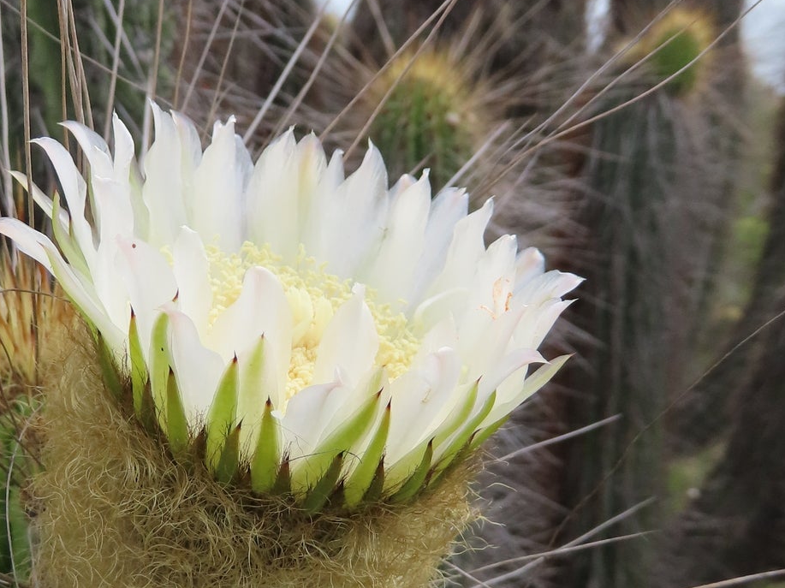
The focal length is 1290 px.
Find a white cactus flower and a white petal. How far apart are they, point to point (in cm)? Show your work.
White cactus flower: pixel (295, 308), depth ≈ 22.1 cm
White petal: pixel (357, 216), depth ≈ 25.3 cm
Gap across the image ≈ 2.2 cm
Depth gap = 25.3 - 22.1 = 3.2 cm
Distance = sqrt(gap across the image^2 + depth gap^2) = sqrt(2.2^2 + 3.2^2) = 3.9 cm
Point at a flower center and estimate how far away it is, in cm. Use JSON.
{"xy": [310, 308], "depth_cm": 22.2}
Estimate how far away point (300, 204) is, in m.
0.253
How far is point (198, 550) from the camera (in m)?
0.215
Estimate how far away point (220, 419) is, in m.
0.198
